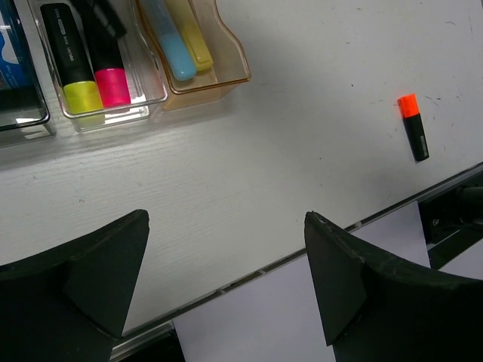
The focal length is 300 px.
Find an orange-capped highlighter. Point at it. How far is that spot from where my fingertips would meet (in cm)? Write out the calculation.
Where the fingertips would meet: at (225, 217), depth ~ 14.9 cm
Orange-capped highlighter: at (408, 103), depth ~ 45.1 cm
Ahead = object depth - fingertip depth = 45.1 - 14.9 = 30.2 cm
Right of the fingertips ~ 27.1 cm
Down from the fingertips ~ -14.0 cm
Distance = sqrt(ahead**2 + right**2 + down**2) = sqrt(30.2**2 + 27.1**2 + (-14.0)**2) = 42.9 cm
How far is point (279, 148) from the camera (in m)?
0.366
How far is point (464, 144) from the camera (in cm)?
53.0
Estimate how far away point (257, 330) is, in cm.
34.0
